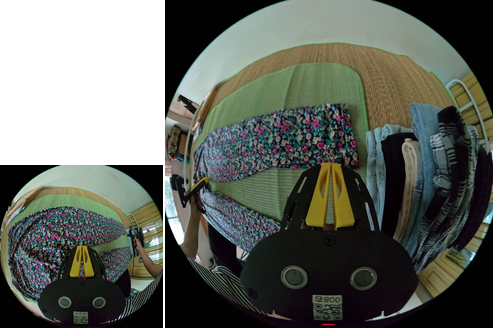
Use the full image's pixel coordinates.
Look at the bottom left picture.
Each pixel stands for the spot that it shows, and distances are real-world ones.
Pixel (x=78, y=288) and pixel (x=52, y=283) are thirty-three millimetres apart.
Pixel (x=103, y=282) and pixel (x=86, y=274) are twenty-six millimetres apart.
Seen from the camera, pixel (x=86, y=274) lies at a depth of sixty-three millimetres.
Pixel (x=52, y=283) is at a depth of forty-three millimetres.
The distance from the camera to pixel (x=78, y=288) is forty-two millimetres.
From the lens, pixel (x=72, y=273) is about sixty-three millimetres away.
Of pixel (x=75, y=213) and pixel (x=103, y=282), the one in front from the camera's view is pixel (x=103, y=282).
